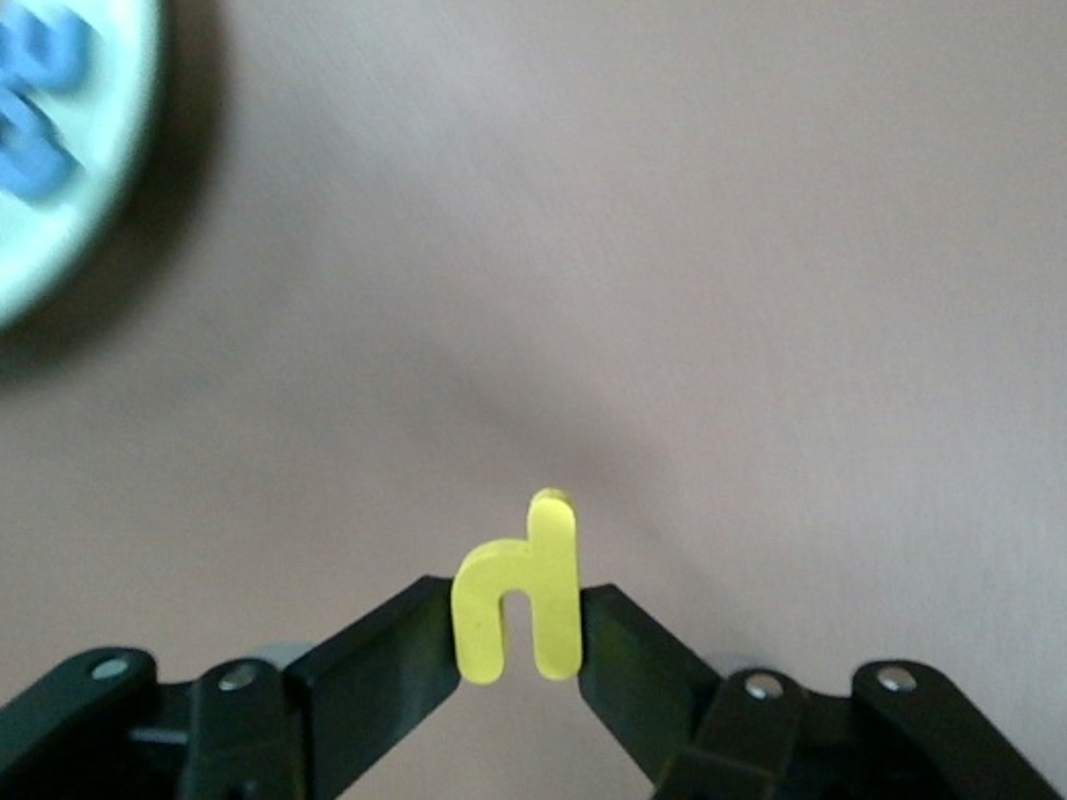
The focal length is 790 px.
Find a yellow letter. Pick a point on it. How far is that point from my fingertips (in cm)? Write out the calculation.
Where the fingertips would meet: pixel (521, 630), depth: about 16.4 cm
Yellow letter: pixel (539, 566), depth: about 14.0 cm
Forward = object depth - fingertip depth = 14.0 - 16.4 = -2.4 cm
Right of the fingertips: about 0.5 cm
Down from the fingertips: about -2.1 cm
Distance = sqrt(forward^2 + right^2 + down^2) = sqrt((-2.4)^2 + 0.5^2 + (-2.1)^2) = 3.2 cm
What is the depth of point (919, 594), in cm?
21.5
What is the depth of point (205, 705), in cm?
10.0
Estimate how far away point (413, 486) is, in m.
0.232
